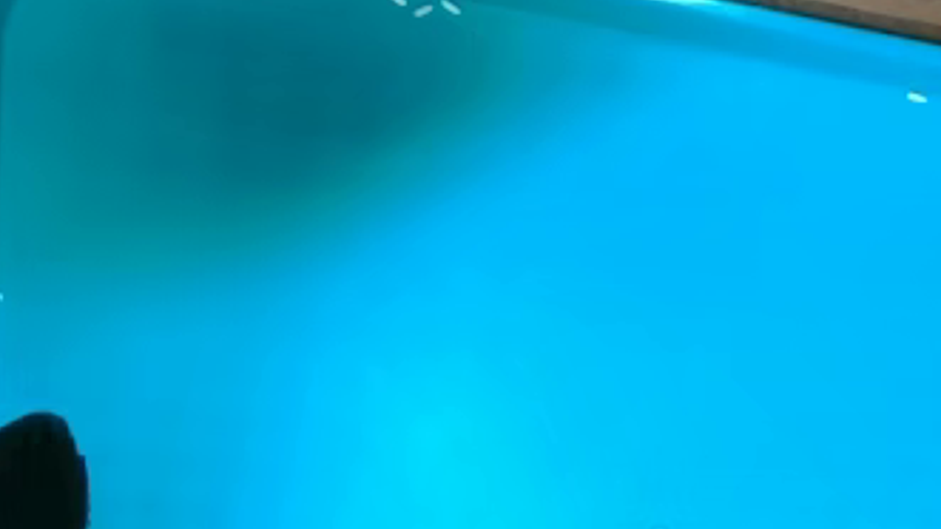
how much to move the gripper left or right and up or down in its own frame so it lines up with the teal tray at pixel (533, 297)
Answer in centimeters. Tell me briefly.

Go 0.2 centimetres to the right and 8.9 centimetres down.

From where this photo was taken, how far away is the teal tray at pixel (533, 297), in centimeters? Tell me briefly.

27.2 centimetres or so.

